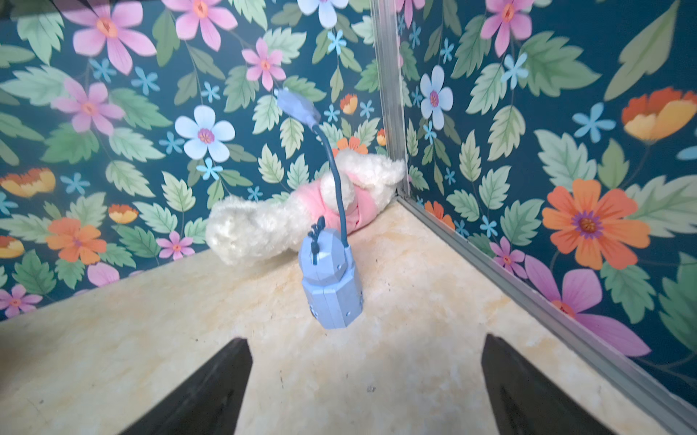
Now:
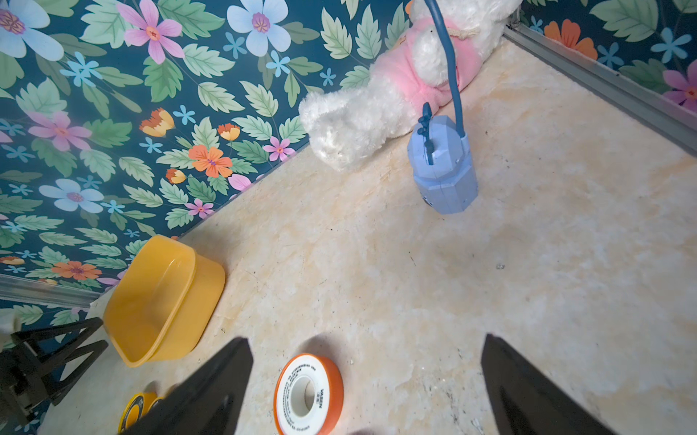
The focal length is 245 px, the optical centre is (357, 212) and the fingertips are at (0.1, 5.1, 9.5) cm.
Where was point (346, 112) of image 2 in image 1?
[253, 212]
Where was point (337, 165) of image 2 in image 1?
[227, 256]
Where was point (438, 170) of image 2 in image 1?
[320, 272]
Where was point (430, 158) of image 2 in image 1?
[314, 258]
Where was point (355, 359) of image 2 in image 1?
out of view
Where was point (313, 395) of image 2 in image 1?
out of view
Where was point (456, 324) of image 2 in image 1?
out of view
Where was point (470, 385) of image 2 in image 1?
out of view
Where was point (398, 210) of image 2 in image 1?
[282, 321]
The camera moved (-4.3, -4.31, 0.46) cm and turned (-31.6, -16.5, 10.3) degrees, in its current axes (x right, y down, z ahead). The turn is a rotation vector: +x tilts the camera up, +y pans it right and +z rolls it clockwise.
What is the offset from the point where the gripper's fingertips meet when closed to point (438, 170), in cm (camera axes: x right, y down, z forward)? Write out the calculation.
Match in image 1: (320, 272)
Lens distortion: small
Without the rotation = (320, 272) rotated by (31.6, 16.5, -10.3) degrees = (391, 132)
Disparity in x = 391 − 438 = -47 px
Pixels from centre = 391 − 357 = 34 px
Depth = (focal length × move right − pixels from centre × move ahead) / disparity = (245 × (-4.3) − 34 × 0.46) / (-47) = (-1053.5 − 15.64) / (-47) = -1069.14 / (-47) = 22.7 cm
Right of the camera ≈ 7.5 cm
Down from the camera ≈ -3.6 cm
Offset = (right, down, depth) − fingertips = (7.5, -3.6, 22.7) − (0.1, 5.1, 9.5) = (7.4, -8.7, 13.2) cm
If I closed now, would that point be between the fingertips? no
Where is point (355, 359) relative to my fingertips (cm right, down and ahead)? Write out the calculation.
Match in image 1: out of view, so can't triangulate
Depth ≈ 25.8 cm
Right of the camera ≈ -0.3 cm
Down from the camera ≈ 14.5 cm
Offset = (right, down, depth) − fingertips = (-0.3, 14.5, 25.8) − (0.1, 5.1, 9.5) = (-0.4, 9.4, 16.3) cm
If I closed now, would that point be between the fingertips? no
